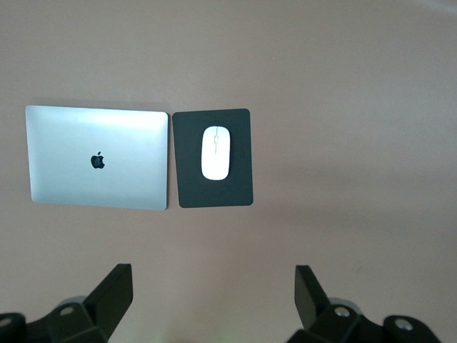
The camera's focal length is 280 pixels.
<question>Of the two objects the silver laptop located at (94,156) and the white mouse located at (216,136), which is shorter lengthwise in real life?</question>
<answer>white mouse</answer>
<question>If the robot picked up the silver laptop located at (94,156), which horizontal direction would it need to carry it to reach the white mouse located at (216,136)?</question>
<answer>right</answer>
